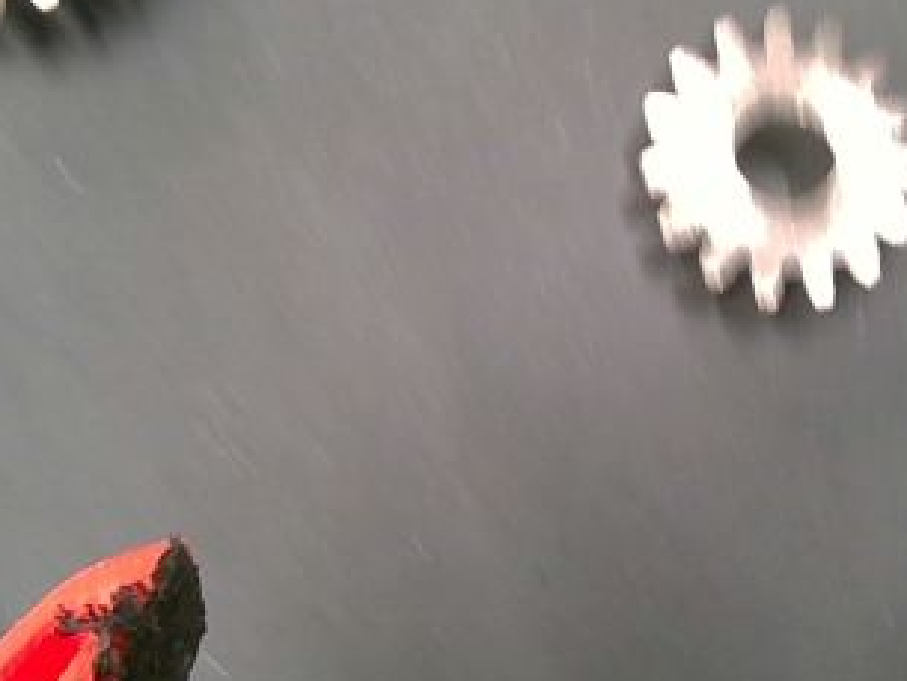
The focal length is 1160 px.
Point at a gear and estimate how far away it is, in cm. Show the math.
Position in the image: (738, 227)
Edges: (662, 203), (906, 117)
Size in the image = √((906 - 662)² + (203 - 117)²) = 259 px
True size ≈ 3.8 cm
Depth = focal length × true size / size in the image = 1160 × 3.8 / 259 = 17.0 cm
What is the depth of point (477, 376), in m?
0.18
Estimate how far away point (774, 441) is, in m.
0.18
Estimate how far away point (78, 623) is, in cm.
8.3
